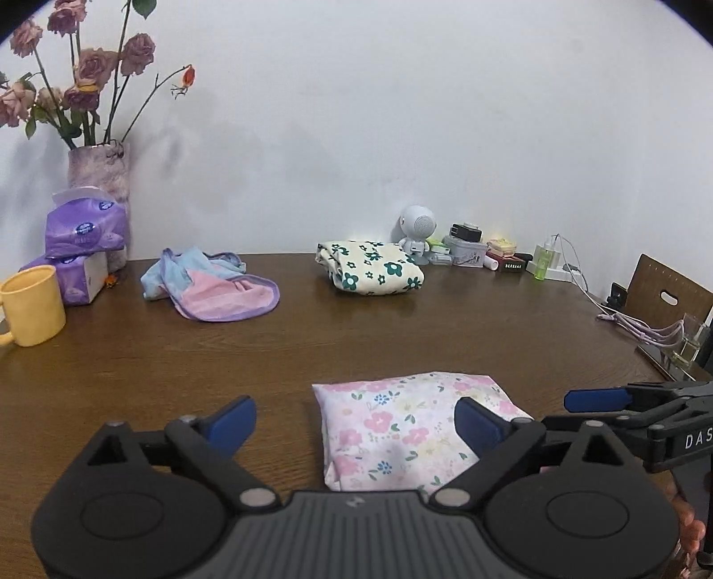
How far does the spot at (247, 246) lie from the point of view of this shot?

664 millimeters

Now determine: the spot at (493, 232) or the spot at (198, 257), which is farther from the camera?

the spot at (493, 232)

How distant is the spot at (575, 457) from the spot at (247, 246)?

693 millimeters

